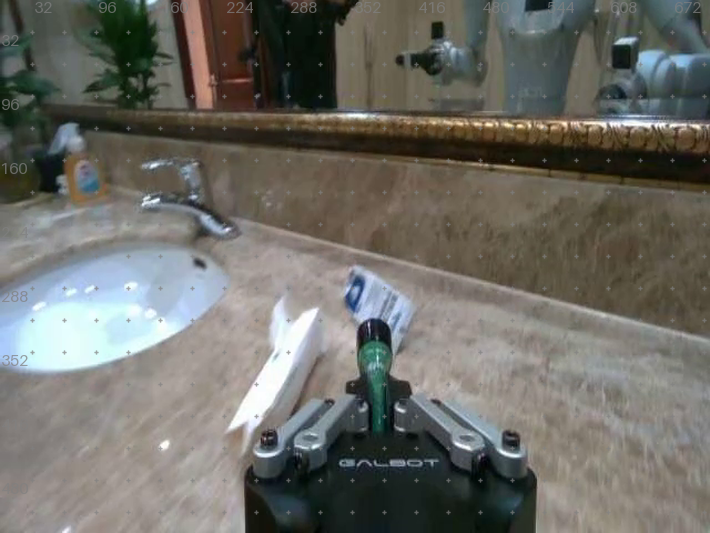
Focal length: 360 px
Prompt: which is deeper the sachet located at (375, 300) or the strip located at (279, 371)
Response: The sachet is more distant.

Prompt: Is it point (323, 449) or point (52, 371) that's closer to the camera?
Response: Point (323, 449) is in front.

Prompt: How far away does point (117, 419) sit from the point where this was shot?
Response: Around 36.0 centimeters.

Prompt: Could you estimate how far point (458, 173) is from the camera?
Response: The depth is 47.9 centimeters.

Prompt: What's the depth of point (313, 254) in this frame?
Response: Roughly 63.7 centimeters from the viewpoint.

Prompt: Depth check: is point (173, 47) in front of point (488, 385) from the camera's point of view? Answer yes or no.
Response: No

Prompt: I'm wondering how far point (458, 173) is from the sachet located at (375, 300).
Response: roughly 17.0 centimeters

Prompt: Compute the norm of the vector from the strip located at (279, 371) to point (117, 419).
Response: roughly 17.0 centimeters

